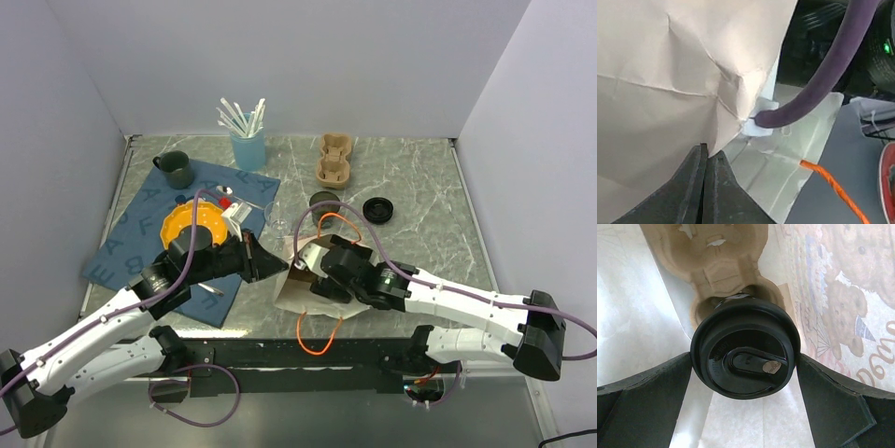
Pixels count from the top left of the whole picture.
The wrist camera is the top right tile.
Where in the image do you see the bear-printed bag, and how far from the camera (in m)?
(600, 31), 0.150 m

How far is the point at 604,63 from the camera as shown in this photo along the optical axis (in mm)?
147

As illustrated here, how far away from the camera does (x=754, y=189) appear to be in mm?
257

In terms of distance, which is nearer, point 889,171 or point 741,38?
point 741,38

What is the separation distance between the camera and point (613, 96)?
0.15 m

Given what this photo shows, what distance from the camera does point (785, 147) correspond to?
0.28 m

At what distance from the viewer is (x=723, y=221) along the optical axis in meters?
0.08

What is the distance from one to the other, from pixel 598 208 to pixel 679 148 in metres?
0.05

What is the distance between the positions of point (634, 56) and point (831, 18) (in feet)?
0.39

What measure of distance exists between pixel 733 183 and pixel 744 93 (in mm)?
41

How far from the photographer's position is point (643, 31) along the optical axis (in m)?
0.15

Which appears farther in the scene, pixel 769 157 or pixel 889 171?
pixel 889 171

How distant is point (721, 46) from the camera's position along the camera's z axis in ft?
0.48

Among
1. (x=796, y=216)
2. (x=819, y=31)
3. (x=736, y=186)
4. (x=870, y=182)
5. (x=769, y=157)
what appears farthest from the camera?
(x=870, y=182)

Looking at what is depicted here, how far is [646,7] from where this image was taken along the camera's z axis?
0.15 metres

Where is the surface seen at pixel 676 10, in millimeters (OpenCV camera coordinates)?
(-25, -38, 152)

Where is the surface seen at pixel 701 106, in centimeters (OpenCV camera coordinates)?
(-1.6, -0.2, 14.3)

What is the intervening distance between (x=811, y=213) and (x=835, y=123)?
197 mm
